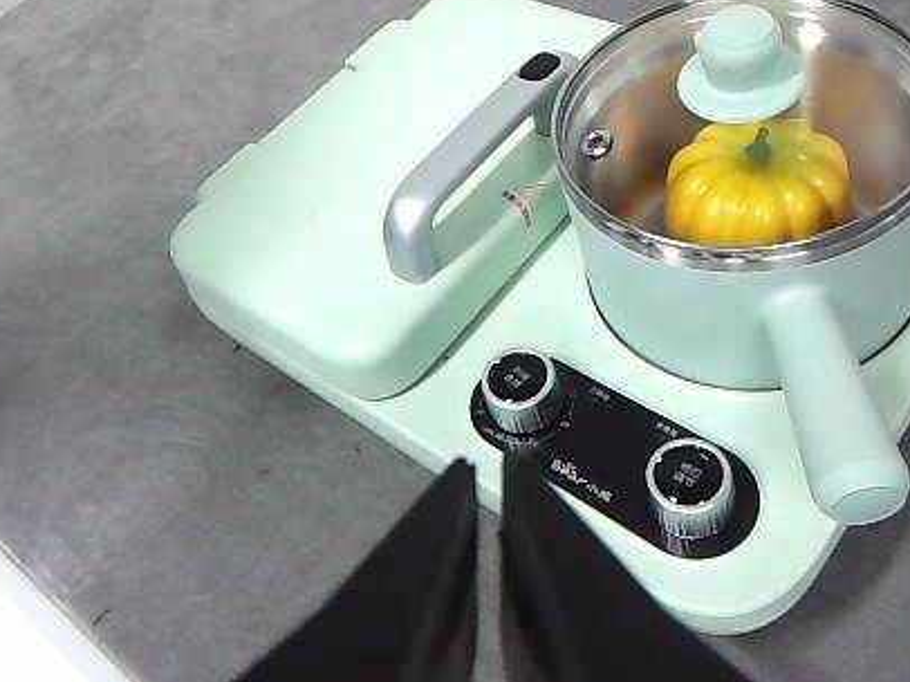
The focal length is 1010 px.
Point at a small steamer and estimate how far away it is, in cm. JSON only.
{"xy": [736, 301], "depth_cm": 38.6}
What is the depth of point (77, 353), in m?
0.610
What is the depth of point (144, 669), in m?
0.467
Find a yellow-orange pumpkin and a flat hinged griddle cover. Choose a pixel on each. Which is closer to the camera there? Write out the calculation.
Yellow-orange pumpkin: at (758, 185), depth ≈ 43.6 cm
Flat hinged griddle cover: at (344, 241), depth ≈ 49.2 cm
Compare the depths: 43.6 < 49.2
Closer to the camera: yellow-orange pumpkin
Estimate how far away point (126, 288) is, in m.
0.638
